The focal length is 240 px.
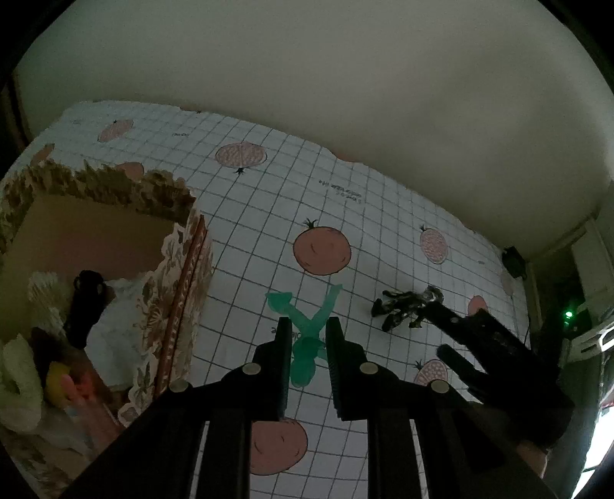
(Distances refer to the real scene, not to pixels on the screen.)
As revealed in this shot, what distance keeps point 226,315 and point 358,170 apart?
0.962 ft

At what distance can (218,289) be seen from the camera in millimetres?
213

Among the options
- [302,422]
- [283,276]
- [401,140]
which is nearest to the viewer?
[302,422]

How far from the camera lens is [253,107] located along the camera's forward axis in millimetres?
332

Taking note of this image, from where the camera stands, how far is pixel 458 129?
0.27 metres

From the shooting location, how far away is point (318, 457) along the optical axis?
6.65 inches

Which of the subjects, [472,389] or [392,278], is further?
[392,278]

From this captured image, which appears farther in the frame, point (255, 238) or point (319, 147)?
point (319, 147)

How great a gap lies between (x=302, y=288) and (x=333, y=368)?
153 millimetres

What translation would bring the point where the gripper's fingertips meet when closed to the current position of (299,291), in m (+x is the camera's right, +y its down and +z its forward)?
(-0.006, -0.008, 0.106)

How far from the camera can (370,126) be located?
32.0cm

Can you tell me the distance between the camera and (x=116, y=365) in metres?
0.10

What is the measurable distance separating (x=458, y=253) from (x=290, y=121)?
0.37 metres

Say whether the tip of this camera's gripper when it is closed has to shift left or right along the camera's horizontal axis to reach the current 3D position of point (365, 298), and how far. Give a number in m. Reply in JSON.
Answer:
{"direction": "right", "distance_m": 0.067}

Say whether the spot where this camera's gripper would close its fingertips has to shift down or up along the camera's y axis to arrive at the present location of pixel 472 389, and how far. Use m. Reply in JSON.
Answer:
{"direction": "down", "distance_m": 0.048}

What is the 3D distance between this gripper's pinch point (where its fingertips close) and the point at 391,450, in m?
0.09

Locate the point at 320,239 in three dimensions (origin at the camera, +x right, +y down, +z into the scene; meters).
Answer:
(0.017, -0.029, 0.271)

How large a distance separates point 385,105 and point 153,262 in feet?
1.20

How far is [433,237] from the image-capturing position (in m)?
0.34

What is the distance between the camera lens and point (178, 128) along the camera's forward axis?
0.932 ft

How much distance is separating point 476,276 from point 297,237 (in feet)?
1.10

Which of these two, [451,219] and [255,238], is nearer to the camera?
[255,238]

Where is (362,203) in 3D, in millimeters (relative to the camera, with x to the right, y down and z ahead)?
(82, -87, 318)

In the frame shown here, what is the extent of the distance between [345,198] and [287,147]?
0.12 metres

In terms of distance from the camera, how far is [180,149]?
0.879 ft

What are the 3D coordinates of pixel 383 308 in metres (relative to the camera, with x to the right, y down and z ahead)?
(0.089, 0.050, 0.254)

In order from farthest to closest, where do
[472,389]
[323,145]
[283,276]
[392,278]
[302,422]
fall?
[323,145] > [392,278] > [283,276] > [302,422] > [472,389]
